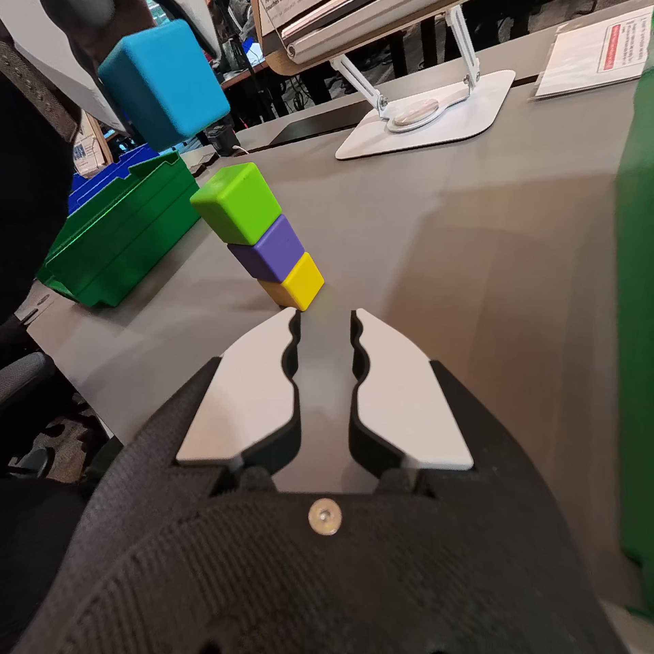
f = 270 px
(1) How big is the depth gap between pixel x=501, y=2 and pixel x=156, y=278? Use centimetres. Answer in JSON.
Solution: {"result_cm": 91.7}
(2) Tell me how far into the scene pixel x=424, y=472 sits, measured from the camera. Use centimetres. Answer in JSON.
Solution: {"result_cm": 6.3}
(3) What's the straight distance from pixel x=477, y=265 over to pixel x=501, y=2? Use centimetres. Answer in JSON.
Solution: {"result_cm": 208.9}
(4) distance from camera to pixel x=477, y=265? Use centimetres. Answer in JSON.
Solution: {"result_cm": 22.2}
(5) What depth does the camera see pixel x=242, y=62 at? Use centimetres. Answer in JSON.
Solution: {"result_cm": 175.8}
